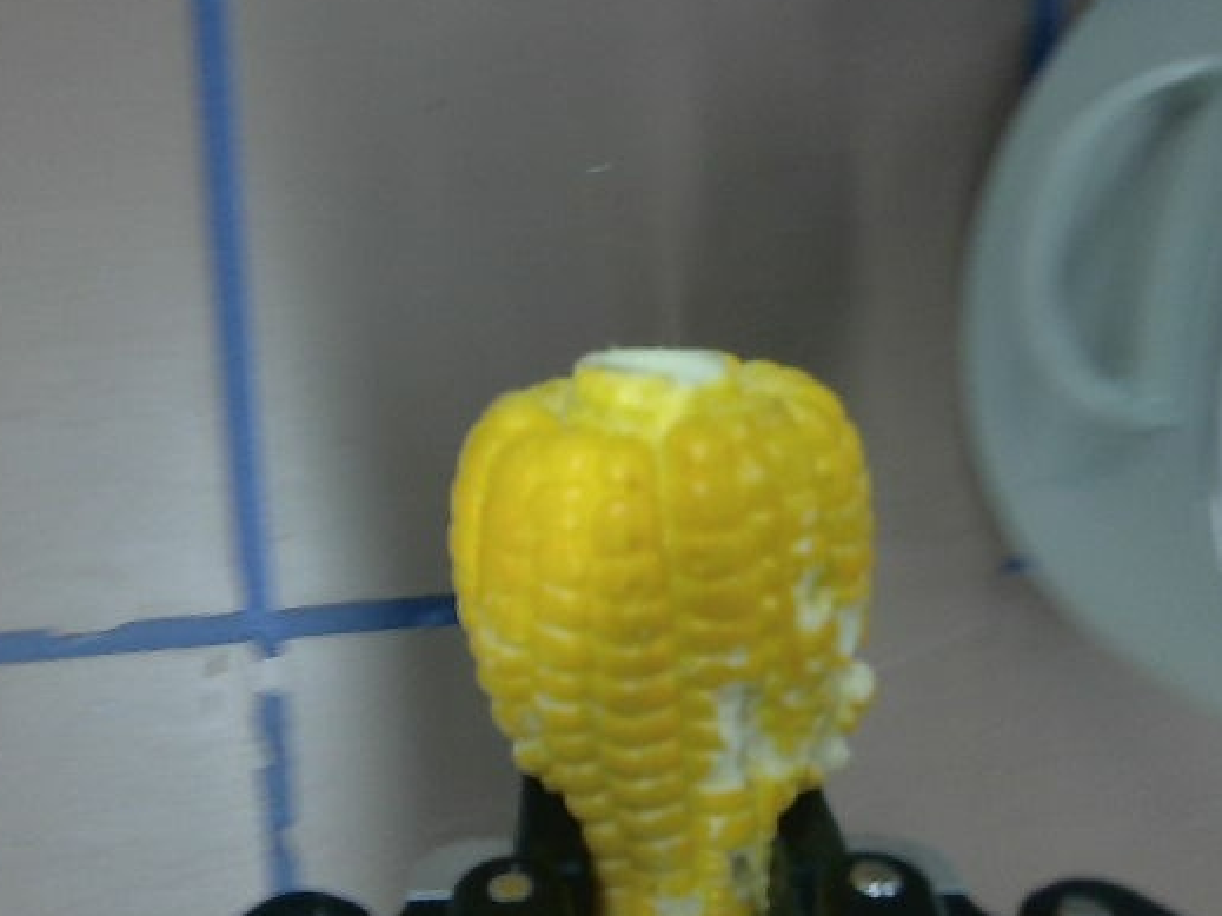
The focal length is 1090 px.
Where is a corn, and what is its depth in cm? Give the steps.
Pixel: (658, 540)
Edge pixels: (476, 658), (852, 653)
Size in the image = √((852 - 476)² + (658 - 653)²) = 376 px
Real size ≈ 4.8 cm
Depth = focal length × real size / size in the image = 1090 × 4.8 / 376 = 13.9 cm
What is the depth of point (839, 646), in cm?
13.8
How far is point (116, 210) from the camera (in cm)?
32.7
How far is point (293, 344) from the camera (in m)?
0.334
